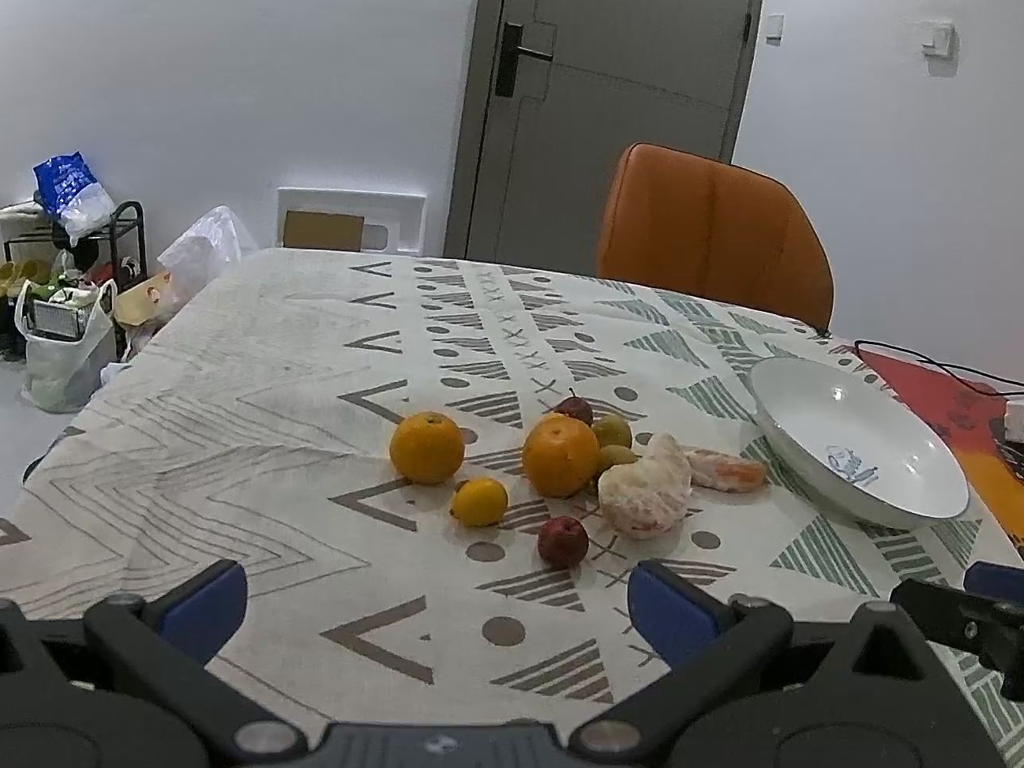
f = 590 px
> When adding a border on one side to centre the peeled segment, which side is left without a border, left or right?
Left
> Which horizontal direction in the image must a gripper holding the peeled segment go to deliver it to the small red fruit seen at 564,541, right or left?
Left
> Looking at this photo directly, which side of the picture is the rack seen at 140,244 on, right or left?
Left
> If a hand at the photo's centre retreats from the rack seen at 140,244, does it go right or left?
Right
